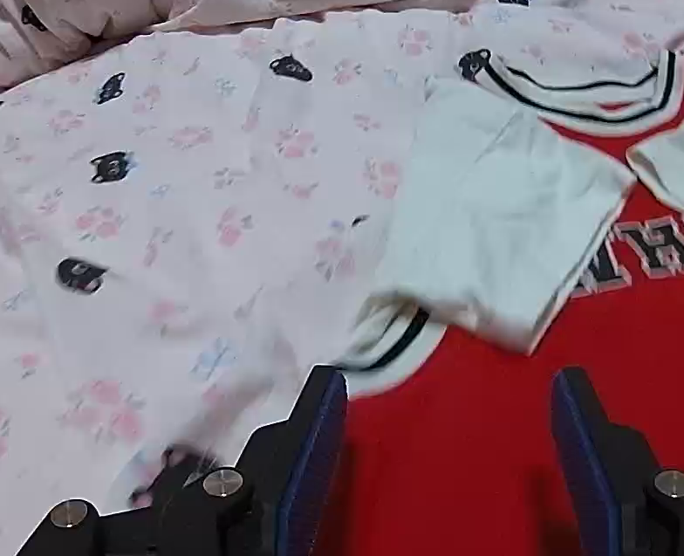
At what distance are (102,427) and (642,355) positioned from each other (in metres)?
0.19

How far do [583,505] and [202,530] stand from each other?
0.06 meters

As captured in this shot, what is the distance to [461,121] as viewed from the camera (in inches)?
10.34

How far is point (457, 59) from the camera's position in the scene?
0.33 m

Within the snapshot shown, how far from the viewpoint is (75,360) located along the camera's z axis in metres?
0.19

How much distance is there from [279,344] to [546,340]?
9.5 centimetres

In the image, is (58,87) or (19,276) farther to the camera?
(58,87)

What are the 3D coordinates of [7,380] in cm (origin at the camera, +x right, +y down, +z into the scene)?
(-14.0, 4.4, 18.7)

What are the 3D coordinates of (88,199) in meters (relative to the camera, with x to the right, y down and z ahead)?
(-0.147, -0.042, 0.280)

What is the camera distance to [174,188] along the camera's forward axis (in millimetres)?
280

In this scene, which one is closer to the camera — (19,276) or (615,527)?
(615,527)

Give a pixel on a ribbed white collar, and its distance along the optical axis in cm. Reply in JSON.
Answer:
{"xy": [582, 93], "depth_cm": 29.8}

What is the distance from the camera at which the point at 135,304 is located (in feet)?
0.68

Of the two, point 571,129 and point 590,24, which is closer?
point 571,129

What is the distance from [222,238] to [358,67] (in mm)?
164

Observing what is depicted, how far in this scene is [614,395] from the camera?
161mm

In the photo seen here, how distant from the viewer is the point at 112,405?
17.5cm

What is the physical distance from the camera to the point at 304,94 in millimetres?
325

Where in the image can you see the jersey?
[659,439]
